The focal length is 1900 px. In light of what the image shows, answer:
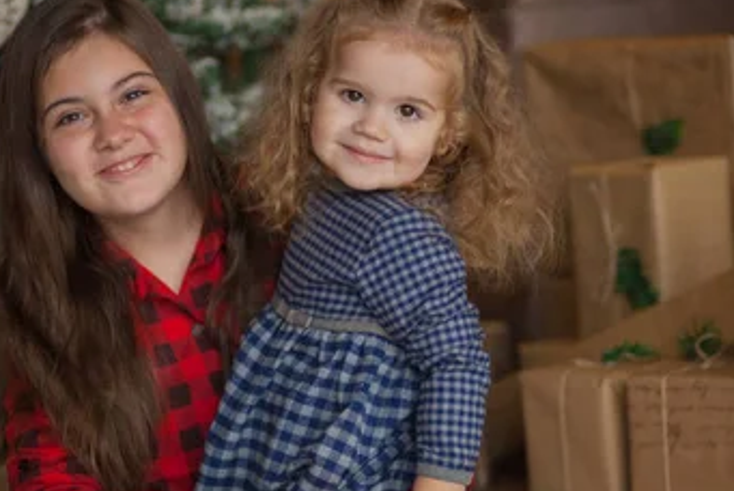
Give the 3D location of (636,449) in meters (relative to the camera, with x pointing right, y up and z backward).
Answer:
(0.37, -0.28, -2.60)

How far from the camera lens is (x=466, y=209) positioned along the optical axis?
2177mm

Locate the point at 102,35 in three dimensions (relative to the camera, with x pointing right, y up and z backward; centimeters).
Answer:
(-31, 25, -226)

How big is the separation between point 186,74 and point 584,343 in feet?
2.80

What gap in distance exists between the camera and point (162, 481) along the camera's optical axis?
2.25m

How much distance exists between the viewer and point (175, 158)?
7.38 ft

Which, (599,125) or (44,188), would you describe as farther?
(599,125)

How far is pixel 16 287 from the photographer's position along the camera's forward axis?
2259 mm

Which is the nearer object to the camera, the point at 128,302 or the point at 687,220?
the point at 128,302

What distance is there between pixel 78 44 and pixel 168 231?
9.8 inches

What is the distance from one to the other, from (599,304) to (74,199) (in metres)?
0.97

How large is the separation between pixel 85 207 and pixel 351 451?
0.48 metres

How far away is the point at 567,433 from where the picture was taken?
2.68 meters

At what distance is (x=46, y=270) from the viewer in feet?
7.36

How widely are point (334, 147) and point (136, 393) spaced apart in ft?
1.24

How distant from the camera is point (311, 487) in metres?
2.04

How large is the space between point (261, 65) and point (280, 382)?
3.17ft

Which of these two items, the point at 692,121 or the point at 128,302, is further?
the point at 692,121

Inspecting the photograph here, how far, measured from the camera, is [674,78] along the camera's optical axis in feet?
9.90

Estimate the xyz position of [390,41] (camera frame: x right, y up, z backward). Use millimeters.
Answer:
(26, 221, -2064)

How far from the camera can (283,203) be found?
7.14ft
